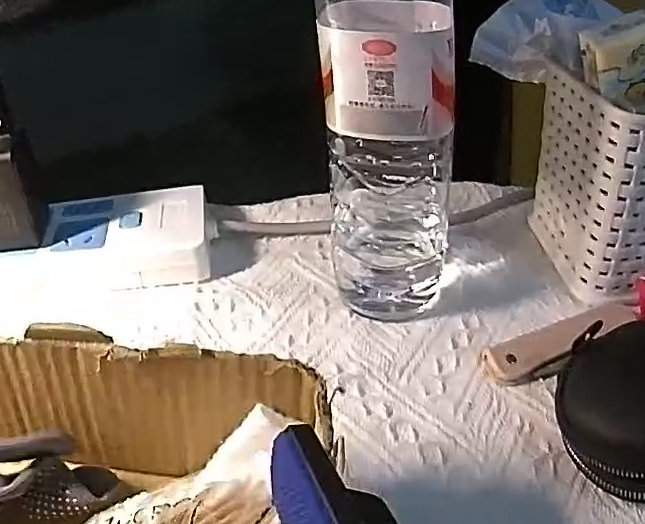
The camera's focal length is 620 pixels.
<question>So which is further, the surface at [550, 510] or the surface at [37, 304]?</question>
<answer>the surface at [37, 304]</answer>
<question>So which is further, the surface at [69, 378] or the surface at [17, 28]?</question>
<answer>the surface at [17, 28]</answer>
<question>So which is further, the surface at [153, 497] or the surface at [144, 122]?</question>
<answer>the surface at [144, 122]</answer>
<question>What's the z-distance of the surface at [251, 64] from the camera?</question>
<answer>31.9 inches</answer>
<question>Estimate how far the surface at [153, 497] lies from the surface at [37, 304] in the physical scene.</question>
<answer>7.2 inches</answer>
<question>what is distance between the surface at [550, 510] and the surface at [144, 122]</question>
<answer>28.4 inches</answer>
